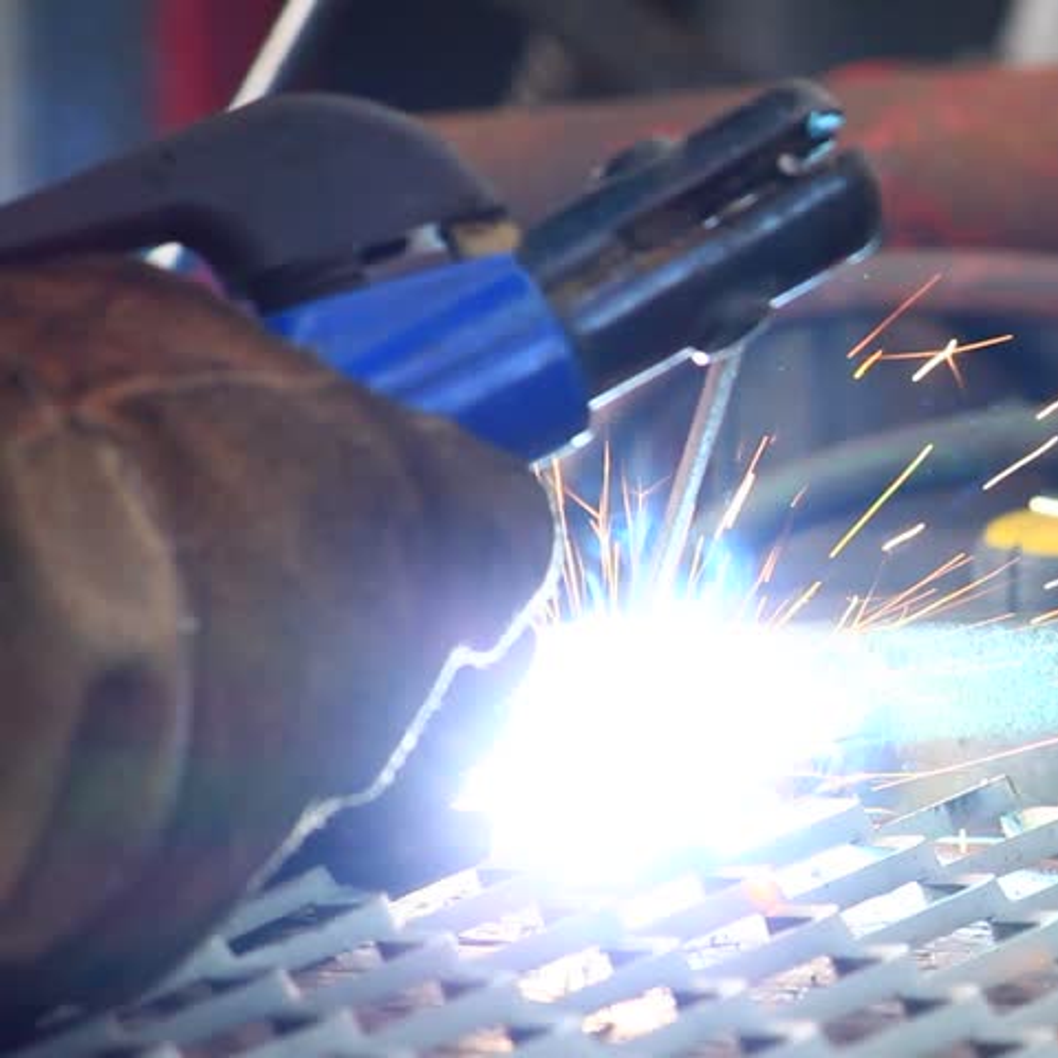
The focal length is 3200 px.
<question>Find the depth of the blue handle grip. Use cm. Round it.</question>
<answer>Looks like 73 cm.</answer>
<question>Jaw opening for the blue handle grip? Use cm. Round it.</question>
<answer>Something like 4 cm.</answer>
